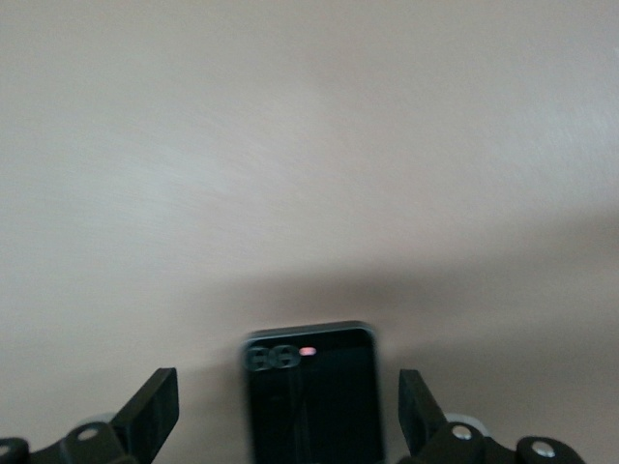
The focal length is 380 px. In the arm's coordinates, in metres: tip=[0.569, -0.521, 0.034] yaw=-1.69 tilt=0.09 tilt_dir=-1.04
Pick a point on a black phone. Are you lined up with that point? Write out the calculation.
Black phone: at (310, 374)
Going straight down, the gripper lands at: (288, 349)
Error right in the image ~ 0.012 m
Error up in the image ~ -0.014 m
Image right, in the arm's axes = (cos(yaw), sin(yaw)) = (cos(-1.69), sin(-1.69)) = (-0.119, -0.993)
Image up, in the arm's axes = (-sin(yaw), cos(yaw)) = (0.993, -0.119)
Move = error right * image right + error up * image up = 0.012 * (-0.119, -0.993) + (-0.014) * (0.993, -0.119) = (-0.015, -0.010) m
Goal = tip + move = (0.569, -0.521) + (-0.015, -0.010) = (0.554, -0.531) m
Distance to move = sqrt((-0.015)**2 + (-0.010)**2) = 0.018 m
Lined up (within 0.02 m)? 0.018 < 0.02, so yes
